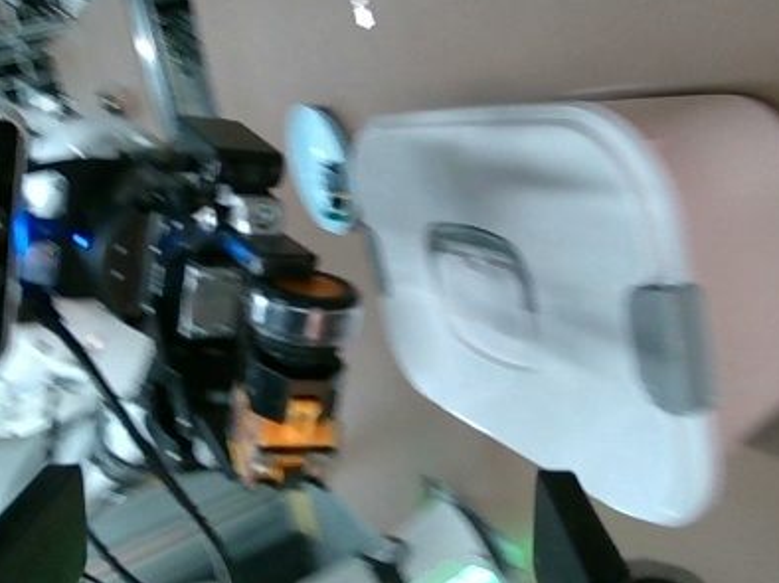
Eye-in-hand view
<question>Distance from the end of the fingers to the switch seen at x=289, y=396, please.
A) 0.079 m
B) 0.126 m</question>
<answer>B</answer>
